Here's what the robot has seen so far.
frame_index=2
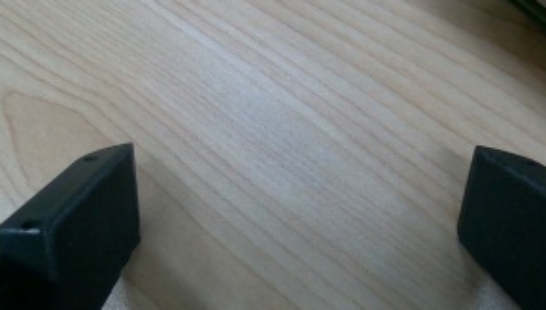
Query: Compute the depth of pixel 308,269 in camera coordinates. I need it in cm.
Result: 9.8cm.
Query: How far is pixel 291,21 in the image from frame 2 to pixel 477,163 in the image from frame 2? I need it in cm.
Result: 7.5cm.
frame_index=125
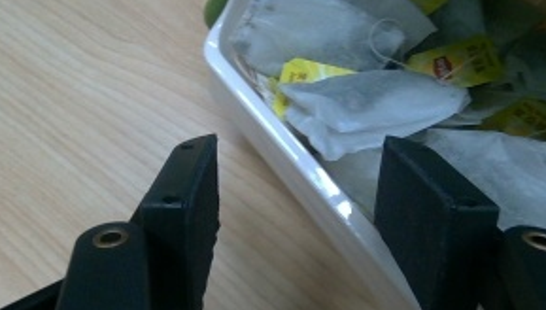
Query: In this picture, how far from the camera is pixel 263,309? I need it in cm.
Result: 15.9cm.
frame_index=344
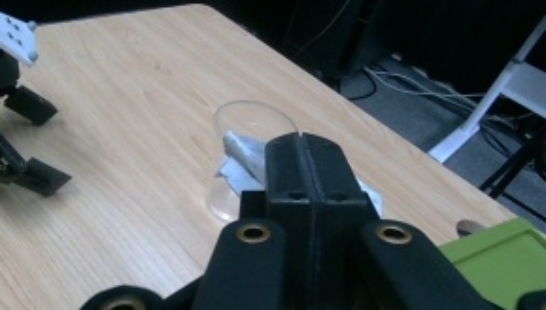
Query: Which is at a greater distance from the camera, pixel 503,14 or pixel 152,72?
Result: Pixel 503,14.
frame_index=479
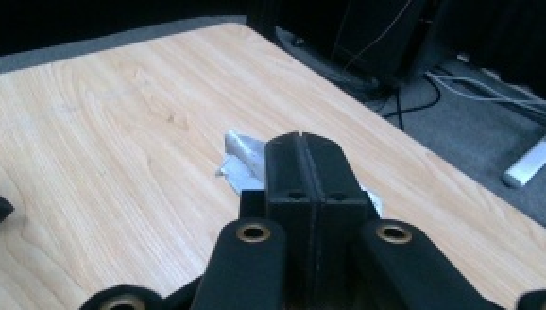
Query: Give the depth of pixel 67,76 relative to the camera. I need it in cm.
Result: 40.8cm.
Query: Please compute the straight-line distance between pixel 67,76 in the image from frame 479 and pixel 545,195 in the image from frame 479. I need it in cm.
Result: 151.5cm.
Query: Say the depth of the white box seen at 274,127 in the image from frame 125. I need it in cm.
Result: 13.4cm.
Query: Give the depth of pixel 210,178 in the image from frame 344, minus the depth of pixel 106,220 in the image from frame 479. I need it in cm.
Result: 10.8cm.
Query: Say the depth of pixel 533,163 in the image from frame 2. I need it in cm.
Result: 8.1cm.
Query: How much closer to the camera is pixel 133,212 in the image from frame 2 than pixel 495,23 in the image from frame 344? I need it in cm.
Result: 178.5cm.
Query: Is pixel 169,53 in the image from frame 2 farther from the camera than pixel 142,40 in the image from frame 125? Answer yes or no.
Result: No.
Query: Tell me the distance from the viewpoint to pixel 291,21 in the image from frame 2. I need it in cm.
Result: 13.4cm.
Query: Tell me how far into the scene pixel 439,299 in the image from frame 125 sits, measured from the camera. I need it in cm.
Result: 7.6cm.
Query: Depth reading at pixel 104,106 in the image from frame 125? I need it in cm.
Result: 20.7cm.
